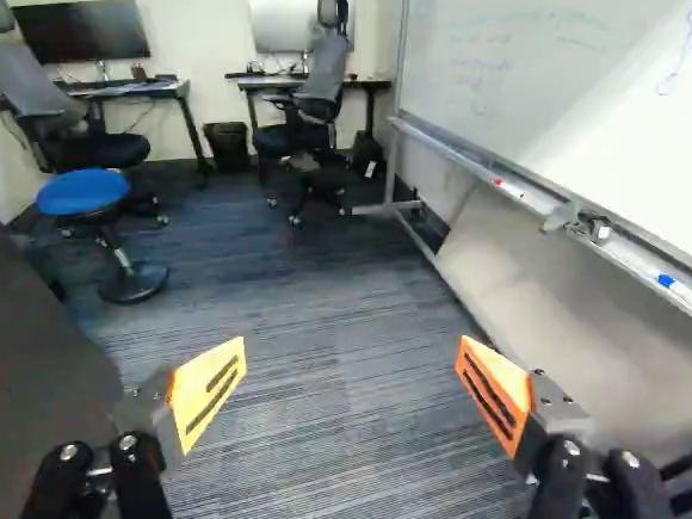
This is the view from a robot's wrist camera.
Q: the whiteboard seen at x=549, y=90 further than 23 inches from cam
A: yes
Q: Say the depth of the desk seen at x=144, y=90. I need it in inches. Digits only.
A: 82.0
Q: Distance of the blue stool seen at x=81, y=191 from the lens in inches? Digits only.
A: 45.2
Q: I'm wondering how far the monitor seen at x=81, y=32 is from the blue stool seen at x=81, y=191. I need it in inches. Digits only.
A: 76.2
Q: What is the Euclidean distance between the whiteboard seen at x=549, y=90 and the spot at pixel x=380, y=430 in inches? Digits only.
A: 45.0
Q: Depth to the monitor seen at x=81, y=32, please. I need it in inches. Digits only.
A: 84.0
